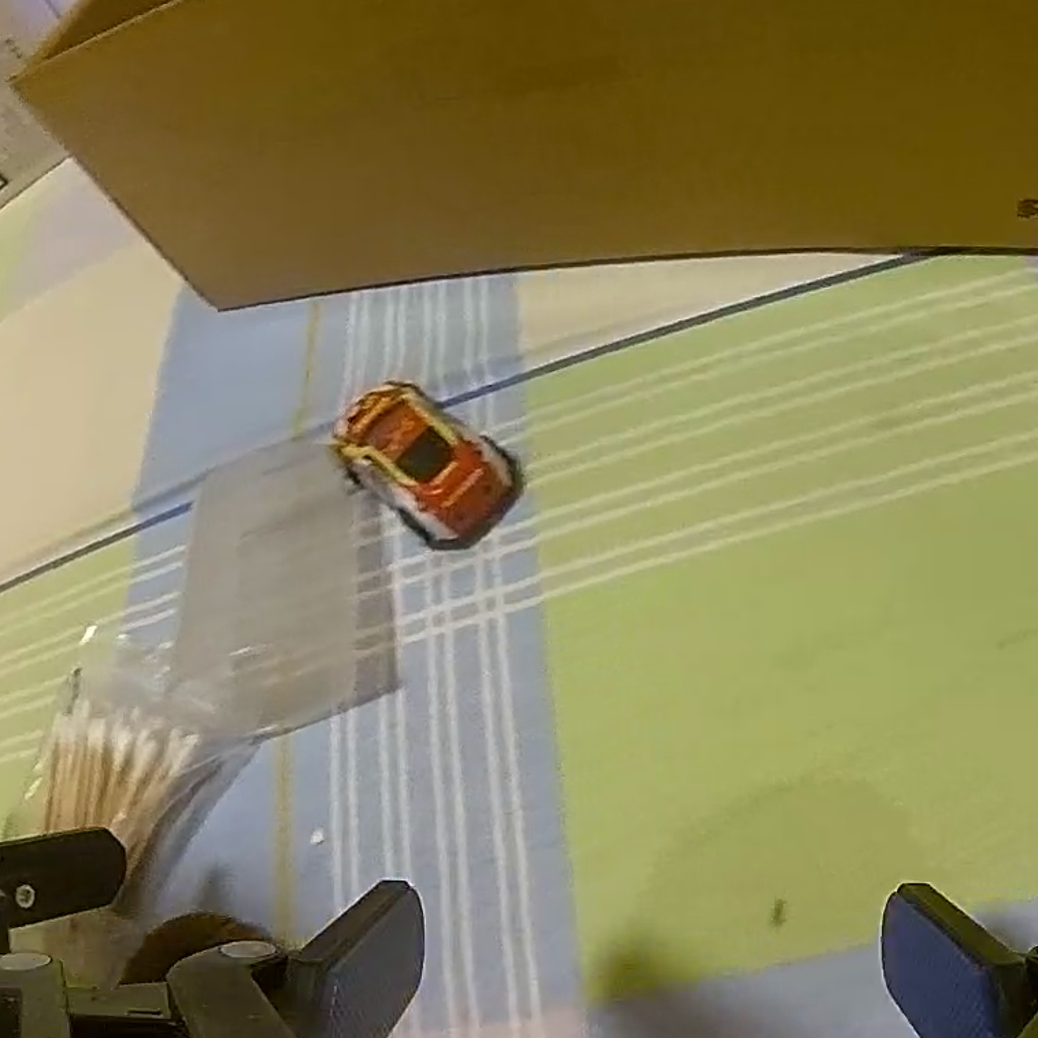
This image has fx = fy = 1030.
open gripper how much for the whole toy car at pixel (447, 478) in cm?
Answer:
2.9 centimetres
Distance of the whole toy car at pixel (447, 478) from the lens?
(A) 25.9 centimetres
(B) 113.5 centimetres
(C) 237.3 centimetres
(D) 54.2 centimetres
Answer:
A
